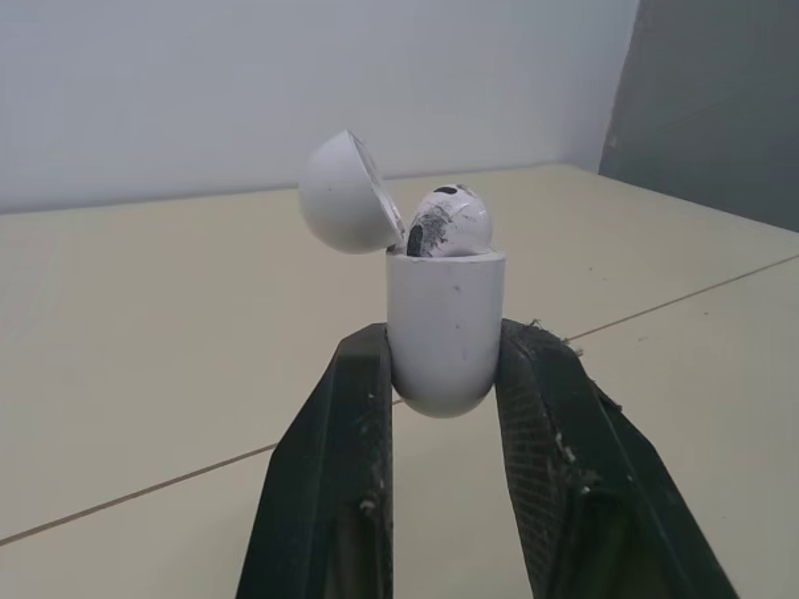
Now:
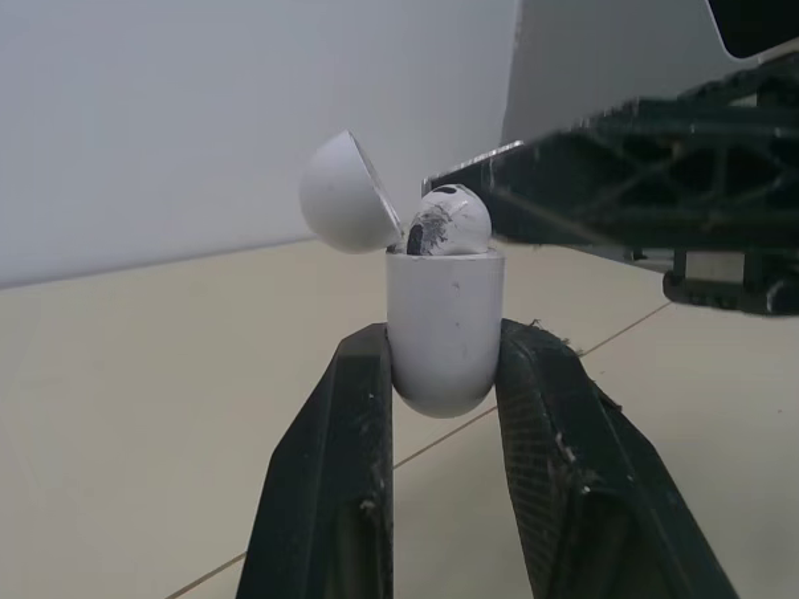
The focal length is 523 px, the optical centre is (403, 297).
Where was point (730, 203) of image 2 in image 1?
moved
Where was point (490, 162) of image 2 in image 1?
moved
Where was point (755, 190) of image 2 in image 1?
moved
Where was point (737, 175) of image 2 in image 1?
moved
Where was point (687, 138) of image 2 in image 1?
moved
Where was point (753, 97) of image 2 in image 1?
out of view
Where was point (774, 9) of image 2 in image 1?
out of view
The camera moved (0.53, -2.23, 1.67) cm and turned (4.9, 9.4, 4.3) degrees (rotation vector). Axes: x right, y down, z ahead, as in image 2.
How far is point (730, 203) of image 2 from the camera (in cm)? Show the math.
Match in image 1: it moved, so can't triangulate
Depth ≈ 8.2 cm
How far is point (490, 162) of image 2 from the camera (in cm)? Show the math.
Match in image 1: it moved, so can't triangulate
Depth ≈ 9.1 cm
